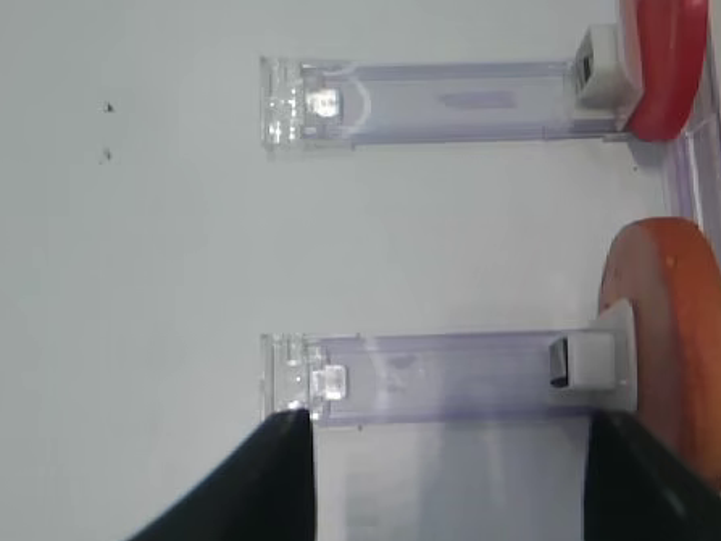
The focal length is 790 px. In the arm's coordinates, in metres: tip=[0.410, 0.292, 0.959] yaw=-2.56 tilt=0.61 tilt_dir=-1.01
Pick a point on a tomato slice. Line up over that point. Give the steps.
Tomato slice: at (668, 20)
Where the gripper would land: (439, 444)
Gap right in the picture ≈ 0.075 m
Gap up in the picture ≈ 0.137 m
Picture right, in the arm's axes = (cos(yaw), sin(yaw)) = (cos(-2.56), sin(-2.56)) = (-0.836, -0.549)
Picture up, in the arm's axes = (-sin(yaw), cos(yaw)) = (0.549, -0.836)
Move = gap right × picture right + gap up × picture up = 0.075 × (-0.836, -0.549) + 0.137 × (0.549, -0.836) = (0.013, -0.156) m
Goal = tip + move = (0.410, 0.292) + (0.013, -0.156) = (0.423, 0.136) m
Length of the move = √(0.013² + (-0.156)²) = 0.157 m
Lined up before moving (within 0.02 m)? 0.157 ≥ 0.02, so no
